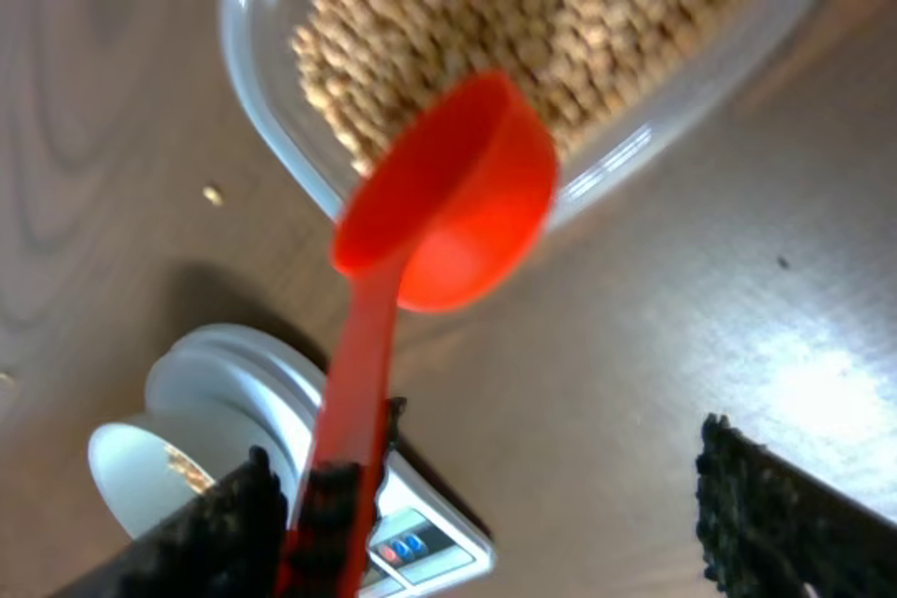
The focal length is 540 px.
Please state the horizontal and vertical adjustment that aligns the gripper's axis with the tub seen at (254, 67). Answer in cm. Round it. 7 cm left / 7 cm up
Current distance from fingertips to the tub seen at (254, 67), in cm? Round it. 15 cm
